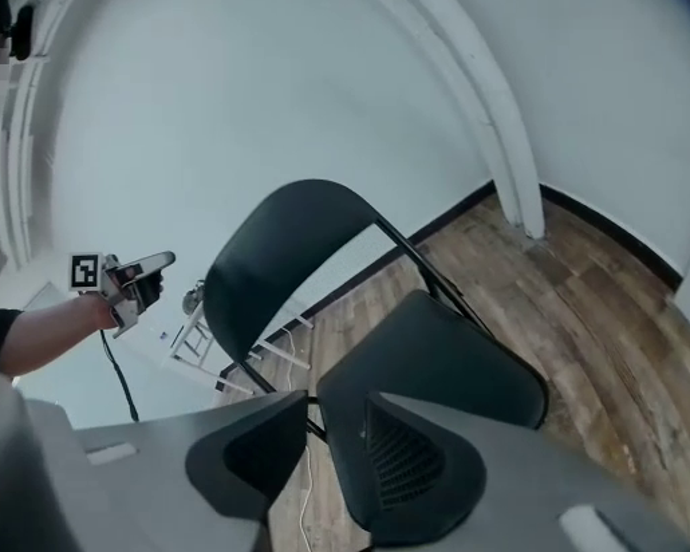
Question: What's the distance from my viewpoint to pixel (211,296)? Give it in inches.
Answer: In this image, the depth of pixel (211,296) is roughly 16 inches.

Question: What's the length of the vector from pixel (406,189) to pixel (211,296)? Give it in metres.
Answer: A straight line from pixel (406,189) to pixel (211,296) would be 1.07 metres long.

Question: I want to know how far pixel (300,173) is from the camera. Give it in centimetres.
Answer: The z-distance from the camera to pixel (300,173) is 101 centimetres.

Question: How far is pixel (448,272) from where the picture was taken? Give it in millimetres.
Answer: Pixel (448,272) is at a depth of 974 millimetres.

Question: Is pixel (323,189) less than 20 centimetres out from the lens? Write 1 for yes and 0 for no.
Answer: 0

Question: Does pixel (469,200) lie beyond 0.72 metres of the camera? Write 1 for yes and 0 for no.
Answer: 1

